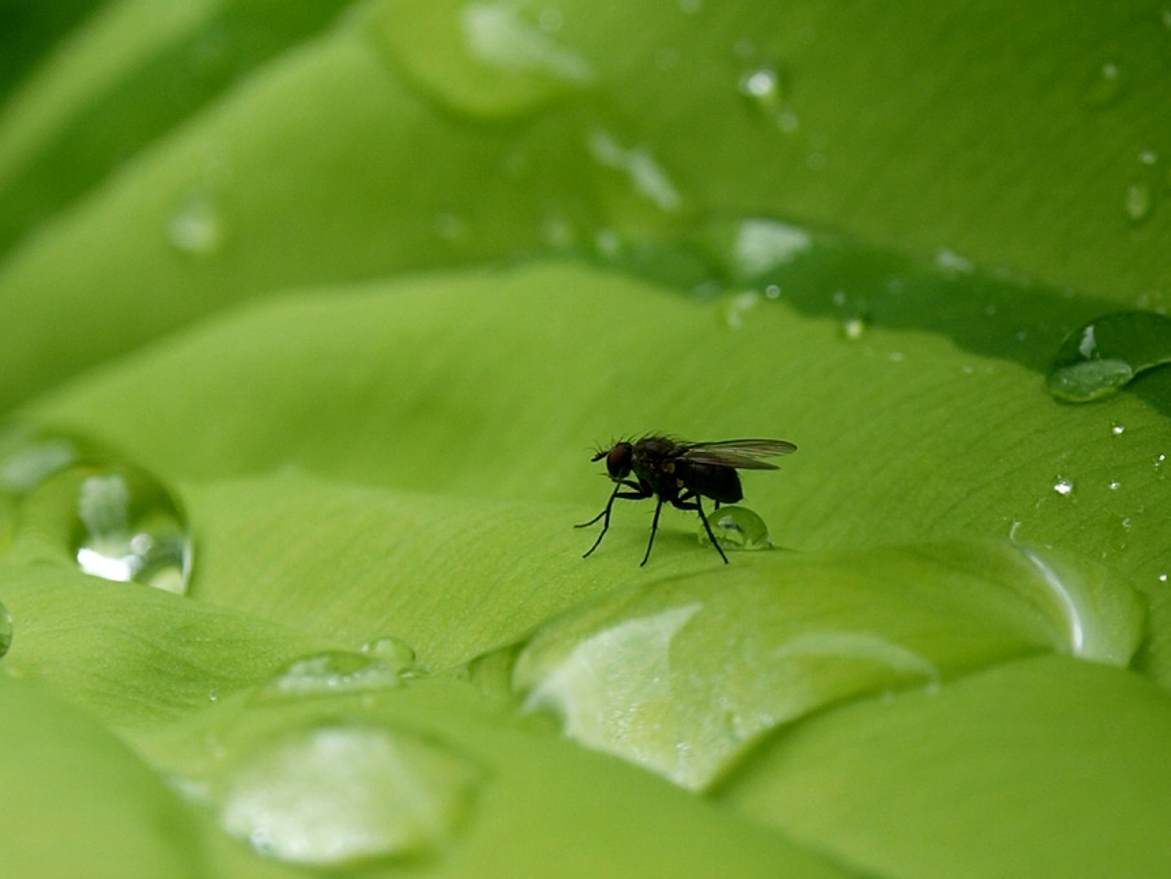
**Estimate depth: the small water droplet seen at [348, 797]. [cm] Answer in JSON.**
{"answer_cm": 4.4}

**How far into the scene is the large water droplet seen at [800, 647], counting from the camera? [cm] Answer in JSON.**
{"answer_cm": 4.8}

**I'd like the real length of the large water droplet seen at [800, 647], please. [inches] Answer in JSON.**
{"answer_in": 0.6}

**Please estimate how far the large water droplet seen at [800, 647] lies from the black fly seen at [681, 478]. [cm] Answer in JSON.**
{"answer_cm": 1.3}

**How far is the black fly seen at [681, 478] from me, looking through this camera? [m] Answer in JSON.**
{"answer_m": 0.060}

